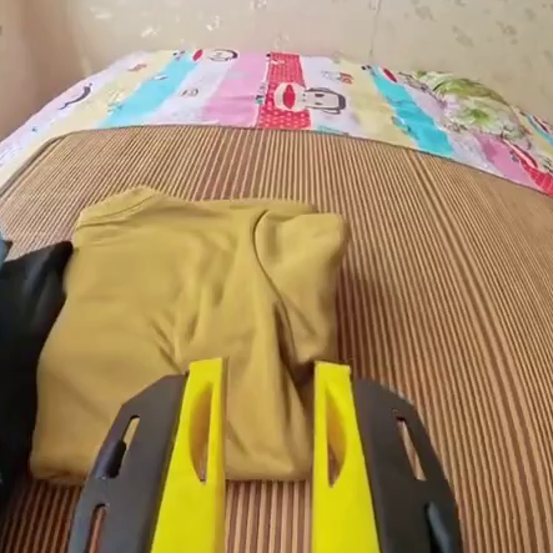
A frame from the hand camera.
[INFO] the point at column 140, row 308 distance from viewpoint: 260 mm
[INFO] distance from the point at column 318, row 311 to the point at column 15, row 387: 220 mm
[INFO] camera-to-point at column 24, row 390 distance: 197 mm
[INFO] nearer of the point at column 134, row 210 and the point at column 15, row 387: The point at column 15, row 387
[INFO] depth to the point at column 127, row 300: 264 mm
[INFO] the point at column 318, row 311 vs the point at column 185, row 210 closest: The point at column 318, row 311
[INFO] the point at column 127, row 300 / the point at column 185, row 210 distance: 112 mm
